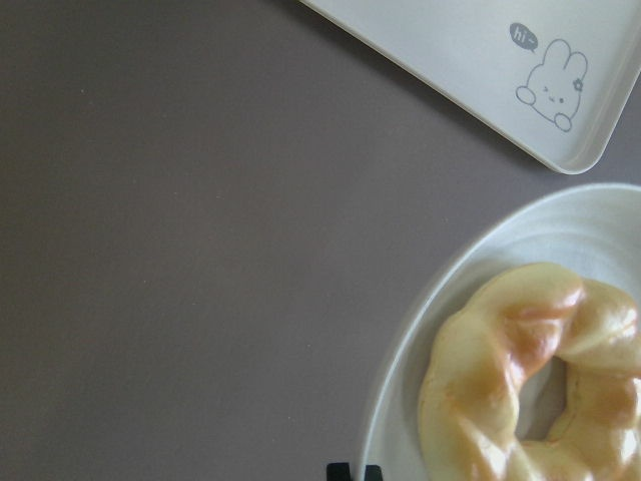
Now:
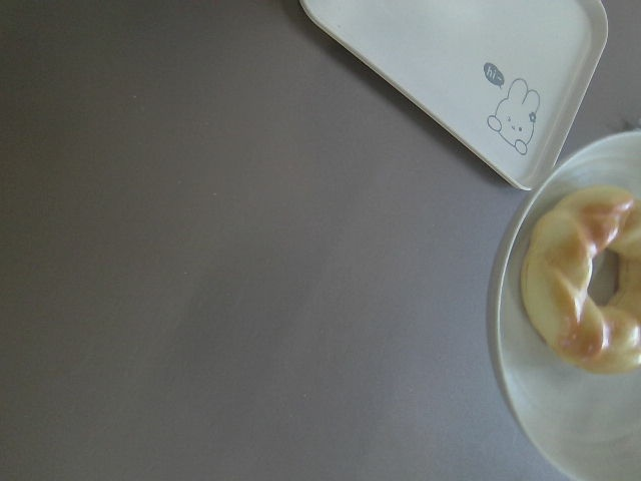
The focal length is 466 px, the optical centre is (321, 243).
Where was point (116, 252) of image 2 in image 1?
[69, 258]
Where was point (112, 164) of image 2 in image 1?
[61, 165]
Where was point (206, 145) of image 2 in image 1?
[165, 139]
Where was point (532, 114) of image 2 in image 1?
[577, 82]
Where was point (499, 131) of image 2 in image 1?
[532, 105]
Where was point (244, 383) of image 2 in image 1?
[220, 401]
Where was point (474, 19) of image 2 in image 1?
out of view
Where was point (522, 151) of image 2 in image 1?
[564, 127]
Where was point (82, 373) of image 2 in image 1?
[39, 387]
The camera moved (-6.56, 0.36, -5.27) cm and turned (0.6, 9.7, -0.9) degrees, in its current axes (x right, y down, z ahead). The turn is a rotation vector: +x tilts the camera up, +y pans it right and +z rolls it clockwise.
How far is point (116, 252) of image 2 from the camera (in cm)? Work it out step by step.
Same point in image 1: (69, 258)
Lens distortion: small
Corrected for the turn = (69, 258) rotated by (-0.6, -9.7, 0.9) degrees = (-45, 260)
Shift in x = -45 − 116 = -161 px
Pixels from centre = -45 − 321 = -366 px
Depth = (focal length × move right − pixels from centre × move ahead) ÷ shift = (466 × (-6.56) − (-366) × (-5.27)) ÷ (-161) = (-3056.96 − 1928.82) ÷ (-161) = -4985.78 ÷ (-161) = 31.0 cm
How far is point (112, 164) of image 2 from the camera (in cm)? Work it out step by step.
Same point in image 1: (61, 165)
Lens distortion: small
Corrected for the turn = (61, 165) rotated by (-0.6, -9.7, 0.9) degrees = (-52, 156)
Shift in x = -52 − 112 = -164 px
Pixels from centre = -52 − 321 = -373 px
Depth = (focal length × move right − pixels from centre × move ahead) ÷ shift = (466 × (-6.56) − (-373) × (-5.27)) ÷ (-164) = (-3056.96 − 1965.71) ÷ (-164) = -5022.67 ÷ (-164) = 30.6 cm
